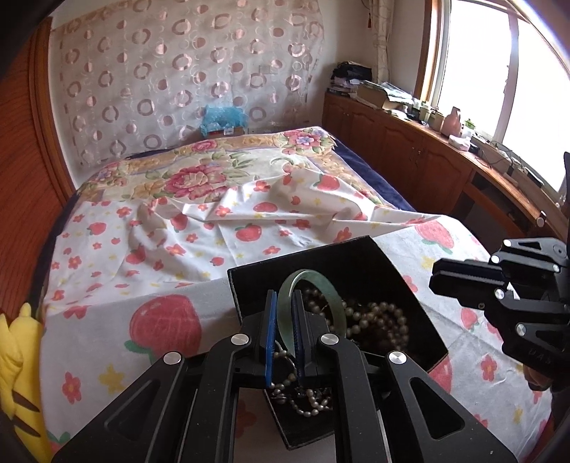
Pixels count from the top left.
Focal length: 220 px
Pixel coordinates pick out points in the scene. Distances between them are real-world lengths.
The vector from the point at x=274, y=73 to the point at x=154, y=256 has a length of 174 cm.
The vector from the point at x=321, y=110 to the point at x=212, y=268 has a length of 197 cm.
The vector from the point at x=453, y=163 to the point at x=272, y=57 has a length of 156 cm.
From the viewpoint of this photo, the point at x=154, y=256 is 52 cm away.
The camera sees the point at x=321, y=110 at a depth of 185 cm.
